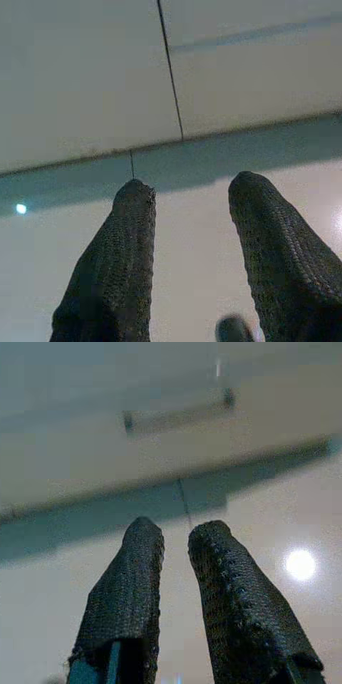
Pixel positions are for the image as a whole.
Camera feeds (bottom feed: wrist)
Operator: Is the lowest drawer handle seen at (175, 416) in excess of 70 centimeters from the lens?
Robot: no
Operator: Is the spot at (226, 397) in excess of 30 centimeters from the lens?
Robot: yes
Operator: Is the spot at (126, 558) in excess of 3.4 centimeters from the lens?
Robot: yes
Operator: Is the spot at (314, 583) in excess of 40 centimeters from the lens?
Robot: yes
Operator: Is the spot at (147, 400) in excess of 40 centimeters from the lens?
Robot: yes
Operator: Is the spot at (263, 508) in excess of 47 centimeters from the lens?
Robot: yes
